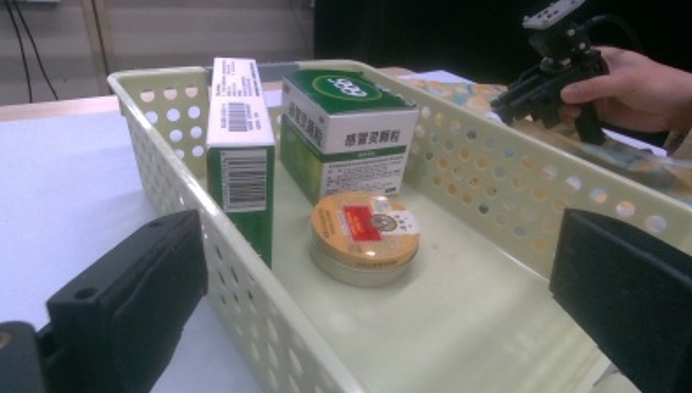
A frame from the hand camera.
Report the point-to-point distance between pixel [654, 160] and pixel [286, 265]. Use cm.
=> 40 cm
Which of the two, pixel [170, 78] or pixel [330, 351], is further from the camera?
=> Looks like pixel [170, 78].
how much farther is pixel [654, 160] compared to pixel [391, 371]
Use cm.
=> Roughly 21 cm.
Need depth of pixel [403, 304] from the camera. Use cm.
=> It's roughly 22 cm from the lens.
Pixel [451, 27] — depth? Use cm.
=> Pixel [451, 27] sits about 116 cm away.
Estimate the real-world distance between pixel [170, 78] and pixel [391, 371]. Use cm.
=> 23 cm
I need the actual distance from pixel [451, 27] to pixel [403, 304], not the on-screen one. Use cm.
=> They're about 114 cm apart.
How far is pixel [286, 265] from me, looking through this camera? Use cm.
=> Around 23 cm.
